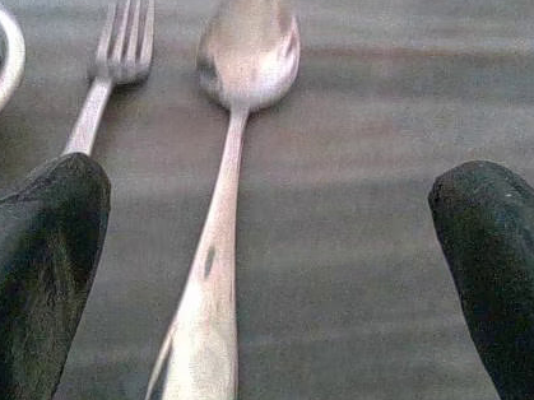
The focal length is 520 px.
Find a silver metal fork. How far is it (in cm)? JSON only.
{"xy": [117, 63], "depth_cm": 19.2}
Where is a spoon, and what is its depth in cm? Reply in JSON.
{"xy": [250, 42], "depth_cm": 19.0}
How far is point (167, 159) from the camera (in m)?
0.158
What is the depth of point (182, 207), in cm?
14.3
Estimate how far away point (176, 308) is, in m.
0.119
